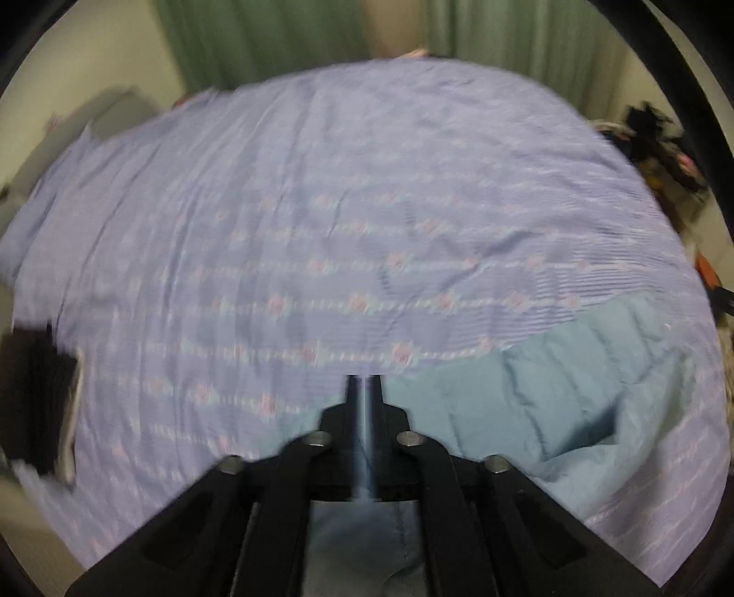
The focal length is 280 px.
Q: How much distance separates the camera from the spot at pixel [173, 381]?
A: 25.8cm.
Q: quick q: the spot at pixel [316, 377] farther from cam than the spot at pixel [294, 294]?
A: No.
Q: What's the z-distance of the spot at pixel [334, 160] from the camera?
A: 38.8cm.
